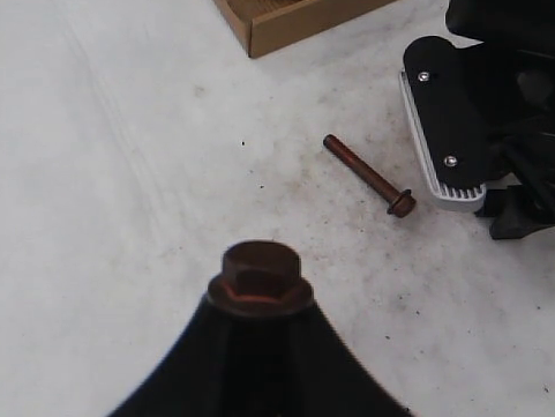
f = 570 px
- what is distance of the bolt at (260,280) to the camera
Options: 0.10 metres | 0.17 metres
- 0.10 metres
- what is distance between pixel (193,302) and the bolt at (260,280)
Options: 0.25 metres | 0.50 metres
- 0.25 metres
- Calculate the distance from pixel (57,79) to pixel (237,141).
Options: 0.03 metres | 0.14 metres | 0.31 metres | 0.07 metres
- 0.14 metres
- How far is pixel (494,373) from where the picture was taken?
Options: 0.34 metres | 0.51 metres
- 0.34 metres
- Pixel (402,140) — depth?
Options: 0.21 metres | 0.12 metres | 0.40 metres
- 0.40 metres
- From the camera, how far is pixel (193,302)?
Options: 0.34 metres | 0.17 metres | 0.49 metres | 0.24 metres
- 0.34 metres
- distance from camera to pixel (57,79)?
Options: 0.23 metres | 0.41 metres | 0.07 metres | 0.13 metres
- 0.41 metres
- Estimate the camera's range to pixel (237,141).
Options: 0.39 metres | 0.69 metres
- 0.39 metres
